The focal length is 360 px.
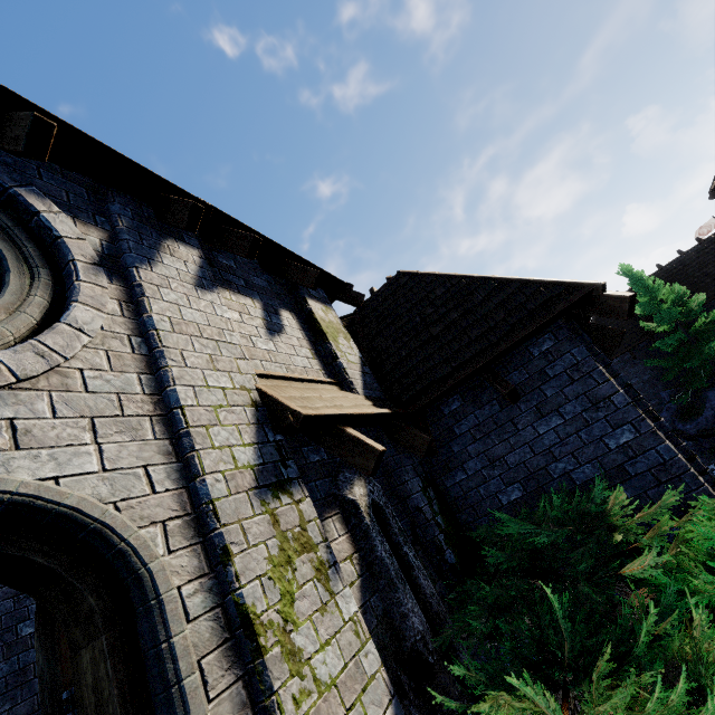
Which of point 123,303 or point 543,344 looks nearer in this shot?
point 123,303

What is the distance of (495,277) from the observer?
5711mm

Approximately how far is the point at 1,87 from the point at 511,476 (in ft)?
21.9

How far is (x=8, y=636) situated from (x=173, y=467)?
537 centimetres

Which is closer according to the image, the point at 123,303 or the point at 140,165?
the point at 123,303

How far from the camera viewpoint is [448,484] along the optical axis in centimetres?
555

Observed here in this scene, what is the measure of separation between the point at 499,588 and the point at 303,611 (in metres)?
2.10

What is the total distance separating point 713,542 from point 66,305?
525 cm

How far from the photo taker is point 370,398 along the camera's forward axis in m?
5.41

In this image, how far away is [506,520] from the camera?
357 centimetres

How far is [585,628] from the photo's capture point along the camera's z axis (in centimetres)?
252

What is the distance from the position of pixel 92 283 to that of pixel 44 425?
132 centimetres

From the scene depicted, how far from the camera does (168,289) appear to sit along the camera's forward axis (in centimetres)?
339

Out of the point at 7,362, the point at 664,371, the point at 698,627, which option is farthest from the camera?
the point at 664,371

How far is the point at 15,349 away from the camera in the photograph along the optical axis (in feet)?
6.90

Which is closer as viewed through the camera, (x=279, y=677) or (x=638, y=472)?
(x=279, y=677)

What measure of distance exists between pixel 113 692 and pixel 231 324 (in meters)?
2.92

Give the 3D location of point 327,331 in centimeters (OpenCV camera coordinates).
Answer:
(-49, -43, 586)

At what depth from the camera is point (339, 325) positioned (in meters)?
6.44

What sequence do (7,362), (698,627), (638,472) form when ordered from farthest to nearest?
(638,472), (698,627), (7,362)

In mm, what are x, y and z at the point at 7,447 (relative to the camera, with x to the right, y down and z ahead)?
(-1789, 459, 1826)

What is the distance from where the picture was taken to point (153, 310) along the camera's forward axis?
10.1 ft

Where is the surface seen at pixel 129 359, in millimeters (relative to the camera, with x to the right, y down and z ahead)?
(-1736, 13, 2717)
